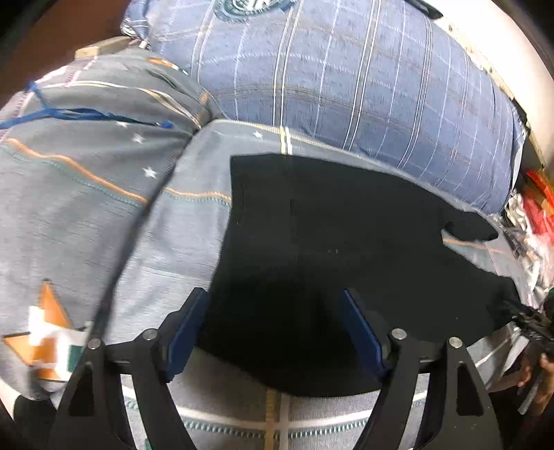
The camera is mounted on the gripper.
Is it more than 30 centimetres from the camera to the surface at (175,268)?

nope

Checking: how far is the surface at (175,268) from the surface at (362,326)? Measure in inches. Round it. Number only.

6

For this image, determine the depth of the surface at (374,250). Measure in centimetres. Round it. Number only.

20

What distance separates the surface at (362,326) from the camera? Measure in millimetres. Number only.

80

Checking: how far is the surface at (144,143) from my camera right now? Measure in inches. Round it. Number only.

7

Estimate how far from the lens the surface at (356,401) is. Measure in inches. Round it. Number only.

5

